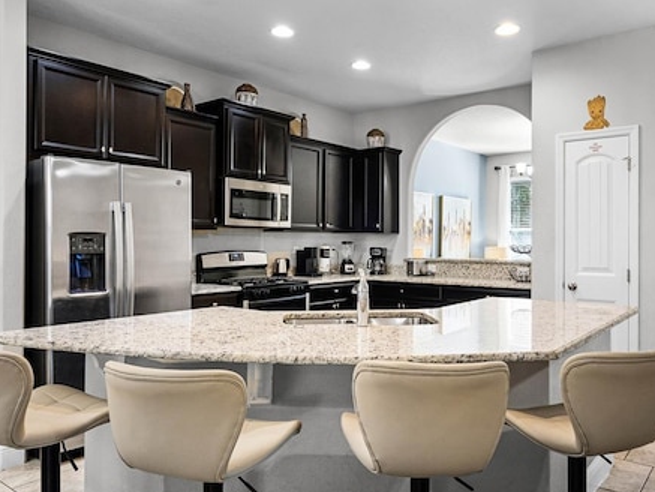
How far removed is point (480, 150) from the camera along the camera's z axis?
31.6ft

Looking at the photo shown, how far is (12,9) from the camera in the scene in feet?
10.6

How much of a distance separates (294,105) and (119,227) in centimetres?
288

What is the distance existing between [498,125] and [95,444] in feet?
21.5

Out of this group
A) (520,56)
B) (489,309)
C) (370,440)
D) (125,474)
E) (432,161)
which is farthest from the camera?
(432,161)

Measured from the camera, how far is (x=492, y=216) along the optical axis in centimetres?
1007

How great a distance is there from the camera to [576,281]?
4.01 m

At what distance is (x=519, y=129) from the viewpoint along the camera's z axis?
7.80 metres

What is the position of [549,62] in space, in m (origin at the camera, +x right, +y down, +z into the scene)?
(1.69, -1.40, 4.12)

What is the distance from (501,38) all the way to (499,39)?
3cm

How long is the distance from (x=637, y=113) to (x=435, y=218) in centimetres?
506

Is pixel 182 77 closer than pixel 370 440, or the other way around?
pixel 370 440

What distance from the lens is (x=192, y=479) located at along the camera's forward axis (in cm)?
154

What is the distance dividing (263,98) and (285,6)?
80.5 inches

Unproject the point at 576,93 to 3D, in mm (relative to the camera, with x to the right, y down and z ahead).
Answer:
(1836, -1123, 3987)

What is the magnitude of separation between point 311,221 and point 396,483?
3.76 meters

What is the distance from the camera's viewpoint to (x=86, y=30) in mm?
4090

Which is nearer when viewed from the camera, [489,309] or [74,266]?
[489,309]

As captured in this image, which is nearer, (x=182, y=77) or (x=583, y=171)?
(x=583, y=171)

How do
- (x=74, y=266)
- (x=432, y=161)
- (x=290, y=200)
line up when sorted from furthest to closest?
(x=432, y=161) > (x=290, y=200) > (x=74, y=266)

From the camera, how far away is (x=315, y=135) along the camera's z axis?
6.17 meters

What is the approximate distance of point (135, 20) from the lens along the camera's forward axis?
386cm

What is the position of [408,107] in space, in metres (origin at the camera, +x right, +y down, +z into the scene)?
(0.90, -1.54, 6.16)
